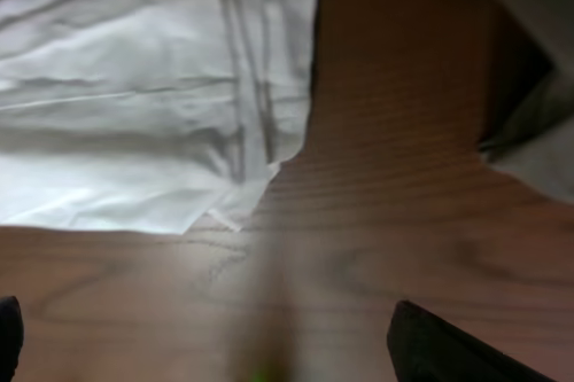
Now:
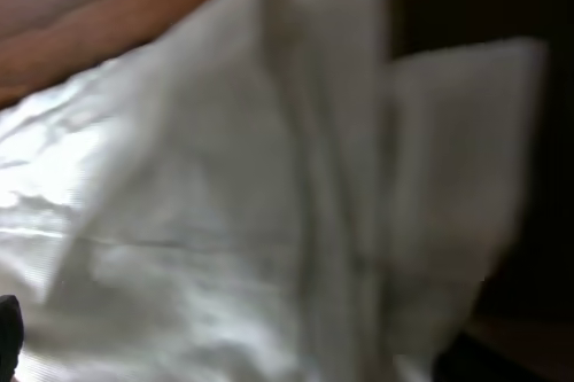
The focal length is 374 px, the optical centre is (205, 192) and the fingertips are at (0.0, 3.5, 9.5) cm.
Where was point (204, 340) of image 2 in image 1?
[190, 131]
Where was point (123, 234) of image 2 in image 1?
[134, 89]
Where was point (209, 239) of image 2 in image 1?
[189, 82]
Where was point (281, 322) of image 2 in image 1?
[228, 115]
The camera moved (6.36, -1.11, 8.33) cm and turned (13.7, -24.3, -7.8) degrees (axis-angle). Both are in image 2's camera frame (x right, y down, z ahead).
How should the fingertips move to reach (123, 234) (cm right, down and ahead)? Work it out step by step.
Match in image 1: (134, 89)
Lens distortion: small
With the camera's turn undone = (134, 89) rotated by (-13.7, 24.3, 7.8) degrees = (304, 183)
Parallax in x = 304 − 123 = 181 px
Pixels from centre = 304 − 205 = 99 px
Depth = (focal length × move right − pixels from centre × move ahead) ÷ parallax = (374 × 6.36 − 99 × 8.33) ÷ 181 = (2378.64 − 824.67) ÷ 181 = 1553.97 ÷ 181 = 8.6 cm
Right of the camera = (x − centre x) × depth ÷ focal length = (123 − 205) × 8.6 ÷ 374 = -1.9 cm
Down from the camera = (y − centre y) × depth ÷ focal length = (234 − 192) × 8.6 ÷ 374 = 1.0 cm
From the fingertips = (right, down, depth) − fingertips = (-1.9, 1.0, 8.6) − (0.0, 3.5, 9.5) = (-1.9, -2.5, -0.9) cm
Would the fingertips close on that exact spot? no
